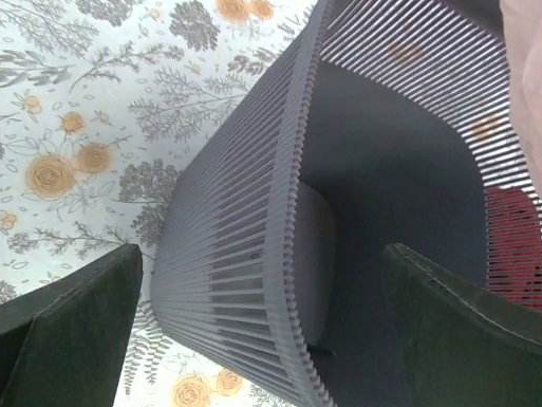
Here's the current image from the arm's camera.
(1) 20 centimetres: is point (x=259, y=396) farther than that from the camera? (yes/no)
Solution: yes
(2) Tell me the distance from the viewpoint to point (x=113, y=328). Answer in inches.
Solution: roughly 4.8 inches
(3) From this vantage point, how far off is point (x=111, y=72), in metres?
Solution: roughly 0.447 metres
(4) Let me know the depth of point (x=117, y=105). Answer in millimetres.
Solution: roughly 444 millimetres
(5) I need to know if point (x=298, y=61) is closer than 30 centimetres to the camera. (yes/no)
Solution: yes
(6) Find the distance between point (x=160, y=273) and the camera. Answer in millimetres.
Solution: roughly 393 millimetres
